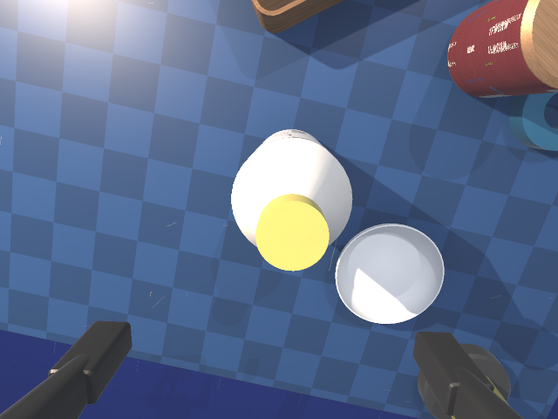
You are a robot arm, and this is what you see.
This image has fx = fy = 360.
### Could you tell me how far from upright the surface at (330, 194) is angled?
28°

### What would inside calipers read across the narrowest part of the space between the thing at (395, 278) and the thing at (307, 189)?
5.0 cm

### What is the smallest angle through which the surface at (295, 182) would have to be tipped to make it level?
62°

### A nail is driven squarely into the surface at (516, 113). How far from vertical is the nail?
90°

